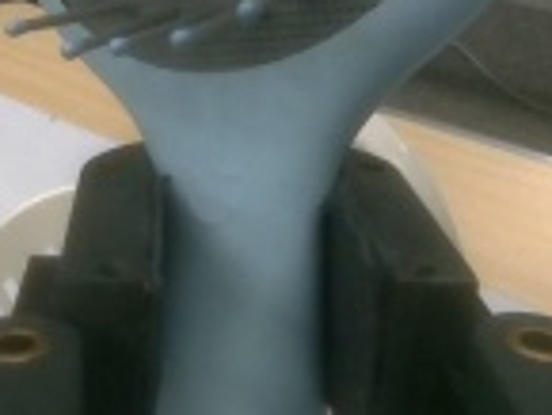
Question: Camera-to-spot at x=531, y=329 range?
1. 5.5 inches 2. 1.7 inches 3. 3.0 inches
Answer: 3. 3.0 inches

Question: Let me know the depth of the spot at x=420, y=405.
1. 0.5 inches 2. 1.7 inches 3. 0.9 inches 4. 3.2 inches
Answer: 4. 3.2 inches

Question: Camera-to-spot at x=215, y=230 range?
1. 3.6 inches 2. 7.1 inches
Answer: 1. 3.6 inches

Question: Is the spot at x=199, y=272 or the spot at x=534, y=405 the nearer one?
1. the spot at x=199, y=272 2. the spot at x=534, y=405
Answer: 2. the spot at x=534, y=405

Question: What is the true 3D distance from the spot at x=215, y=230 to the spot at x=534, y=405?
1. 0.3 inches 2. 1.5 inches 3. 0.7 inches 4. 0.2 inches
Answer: 2. 1.5 inches

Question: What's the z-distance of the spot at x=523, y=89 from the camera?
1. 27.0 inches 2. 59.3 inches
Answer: 2. 59.3 inches

